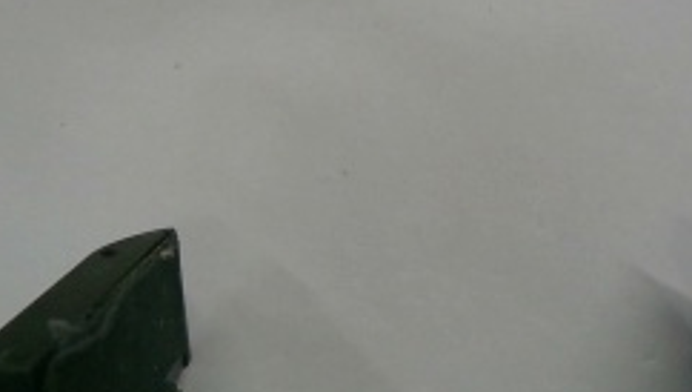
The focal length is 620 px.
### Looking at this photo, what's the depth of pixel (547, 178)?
roughly 5.0 in

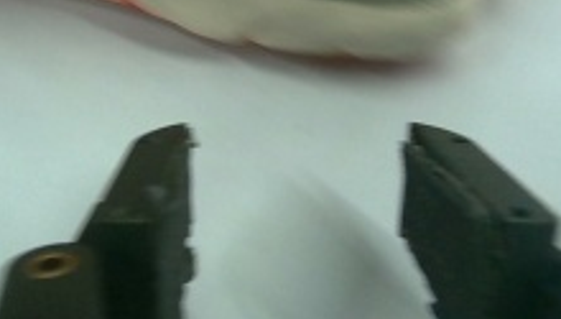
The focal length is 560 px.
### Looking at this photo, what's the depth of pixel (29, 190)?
roughly 5.3 in

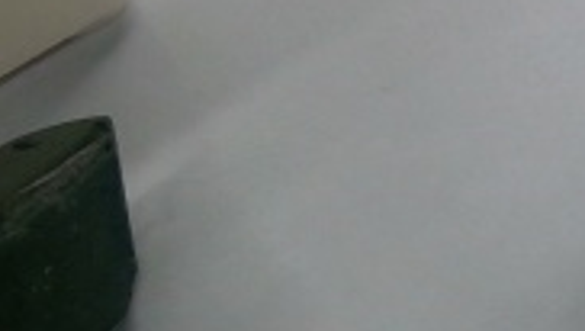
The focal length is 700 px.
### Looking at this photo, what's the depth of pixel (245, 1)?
roughly 4.6 in

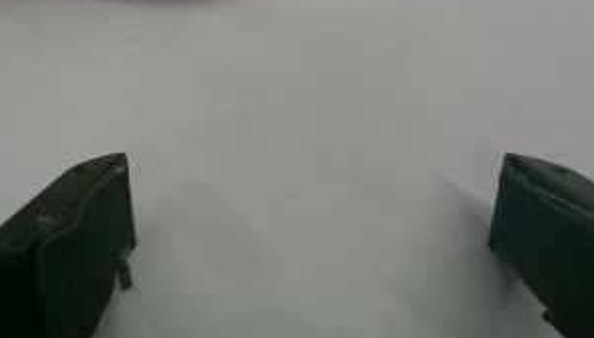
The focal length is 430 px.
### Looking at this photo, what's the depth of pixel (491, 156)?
roughly 5.0 in

